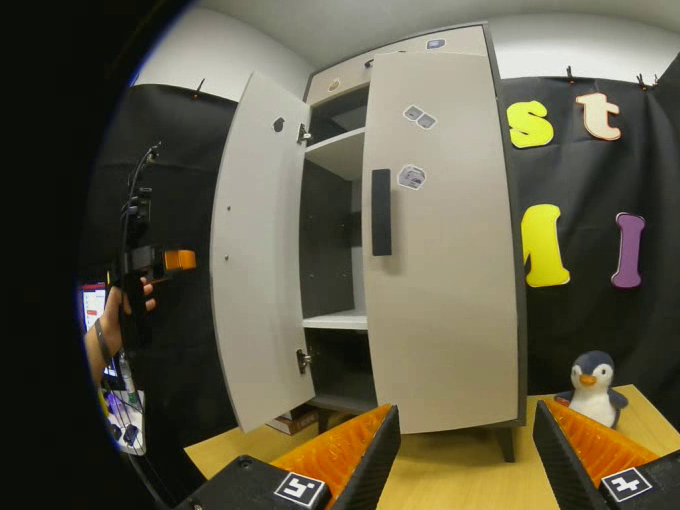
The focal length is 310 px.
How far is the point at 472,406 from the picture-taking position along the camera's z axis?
0.38 meters

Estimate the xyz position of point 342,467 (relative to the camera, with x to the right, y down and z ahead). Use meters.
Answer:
(-0.008, 0.086, 0.086)

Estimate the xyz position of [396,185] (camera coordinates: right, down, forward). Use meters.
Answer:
(0.084, -0.129, 0.476)

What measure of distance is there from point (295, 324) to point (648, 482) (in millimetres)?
651

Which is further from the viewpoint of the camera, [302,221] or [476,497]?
[302,221]

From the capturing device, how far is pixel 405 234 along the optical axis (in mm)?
461

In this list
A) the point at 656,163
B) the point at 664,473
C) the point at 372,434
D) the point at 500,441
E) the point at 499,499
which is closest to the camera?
the point at 664,473

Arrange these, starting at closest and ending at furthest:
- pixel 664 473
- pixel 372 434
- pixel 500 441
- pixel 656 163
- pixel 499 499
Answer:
pixel 664 473 → pixel 372 434 → pixel 499 499 → pixel 500 441 → pixel 656 163

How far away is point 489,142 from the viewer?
42.8 cm

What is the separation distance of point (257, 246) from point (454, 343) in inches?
16.43

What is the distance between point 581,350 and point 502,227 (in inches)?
27.02

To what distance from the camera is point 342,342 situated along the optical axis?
2.545 ft

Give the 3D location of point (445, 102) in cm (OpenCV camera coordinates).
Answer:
(15.5, -33.2, 46.9)

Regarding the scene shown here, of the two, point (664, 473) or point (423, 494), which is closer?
point (664, 473)

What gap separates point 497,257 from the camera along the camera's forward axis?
0.40 meters

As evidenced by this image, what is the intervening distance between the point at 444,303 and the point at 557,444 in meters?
0.36

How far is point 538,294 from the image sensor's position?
2.532ft

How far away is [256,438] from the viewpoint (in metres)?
0.62

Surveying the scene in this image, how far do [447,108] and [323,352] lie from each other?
2.140 feet

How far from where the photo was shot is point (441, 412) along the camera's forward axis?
399 mm

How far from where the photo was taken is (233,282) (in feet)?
1.70

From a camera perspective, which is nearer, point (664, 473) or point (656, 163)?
point (664, 473)

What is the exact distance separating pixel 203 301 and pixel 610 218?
1.37 m
